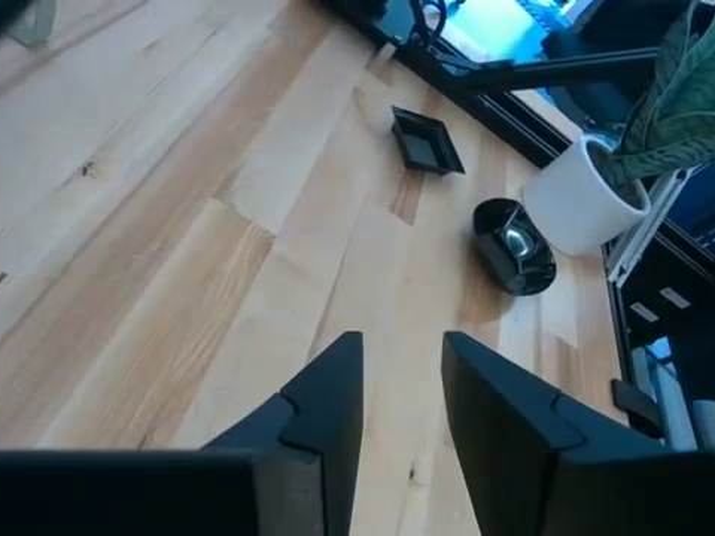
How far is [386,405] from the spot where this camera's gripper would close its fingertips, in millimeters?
171

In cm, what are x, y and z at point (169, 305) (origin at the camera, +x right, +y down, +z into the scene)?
(-9.1, 1.8, 23.4)

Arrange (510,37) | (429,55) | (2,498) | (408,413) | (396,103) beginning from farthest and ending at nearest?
(510,37) > (429,55) > (396,103) > (408,413) > (2,498)

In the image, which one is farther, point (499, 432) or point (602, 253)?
point (602, 253)

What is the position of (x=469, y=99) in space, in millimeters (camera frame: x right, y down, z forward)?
(119, -179, 511)

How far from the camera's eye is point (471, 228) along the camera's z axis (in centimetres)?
40.9

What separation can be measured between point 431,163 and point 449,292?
0.413 ft

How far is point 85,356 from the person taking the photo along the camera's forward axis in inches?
7.99

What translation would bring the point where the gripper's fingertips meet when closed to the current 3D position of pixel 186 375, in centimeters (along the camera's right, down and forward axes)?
(-8.9, 2.9, 11.2)

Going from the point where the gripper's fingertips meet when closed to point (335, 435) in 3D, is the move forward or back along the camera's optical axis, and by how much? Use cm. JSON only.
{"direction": "back", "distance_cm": 4.5}

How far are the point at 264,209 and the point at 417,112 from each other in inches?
9.10

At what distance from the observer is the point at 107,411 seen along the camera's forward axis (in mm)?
197

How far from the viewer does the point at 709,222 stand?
2388mm

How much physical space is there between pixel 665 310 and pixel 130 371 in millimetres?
666

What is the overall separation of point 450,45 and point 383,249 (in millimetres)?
330

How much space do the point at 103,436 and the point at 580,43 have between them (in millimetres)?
2535

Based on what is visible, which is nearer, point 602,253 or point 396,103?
point 396,103

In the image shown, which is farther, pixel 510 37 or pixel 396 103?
pixel 510 37

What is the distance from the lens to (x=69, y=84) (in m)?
0.270

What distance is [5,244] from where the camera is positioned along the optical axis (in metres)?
0.209

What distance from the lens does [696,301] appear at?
24.33 inches

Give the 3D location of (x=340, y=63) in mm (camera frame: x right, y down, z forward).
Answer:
(-15, -184, 434)

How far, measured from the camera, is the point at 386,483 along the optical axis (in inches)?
9.68

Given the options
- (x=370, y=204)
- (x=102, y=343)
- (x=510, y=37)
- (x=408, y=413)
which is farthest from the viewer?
(x=510, y=37)

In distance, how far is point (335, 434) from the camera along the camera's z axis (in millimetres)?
64

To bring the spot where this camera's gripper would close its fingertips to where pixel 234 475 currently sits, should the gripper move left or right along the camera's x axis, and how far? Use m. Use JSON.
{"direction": "left", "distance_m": 0.020}

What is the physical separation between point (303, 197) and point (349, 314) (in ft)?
0.285
